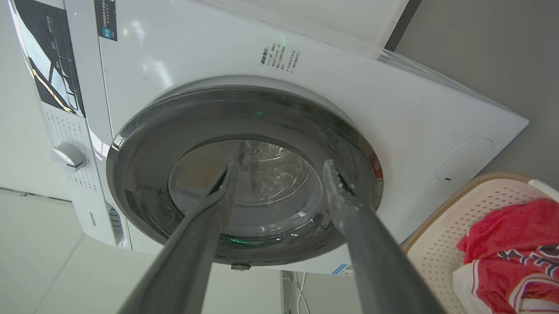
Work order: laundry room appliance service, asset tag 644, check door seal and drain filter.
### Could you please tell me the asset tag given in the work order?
Asset tag 644

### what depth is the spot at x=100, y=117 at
Approximately 33.5 cm.

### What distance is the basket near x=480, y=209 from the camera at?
Approximately 37.0 cm.

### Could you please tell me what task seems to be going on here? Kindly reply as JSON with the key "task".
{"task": "doing laundry"}

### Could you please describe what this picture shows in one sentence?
A gripper's two fingers reach toward the closed round door of a white front-loading washing machine, with red and white fabric in a light-coloured basket beside it.

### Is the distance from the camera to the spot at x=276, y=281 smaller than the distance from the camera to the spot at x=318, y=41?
No.

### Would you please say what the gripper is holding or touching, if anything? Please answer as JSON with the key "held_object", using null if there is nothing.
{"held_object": null}

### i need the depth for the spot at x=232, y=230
Approximately 52.5 cm.

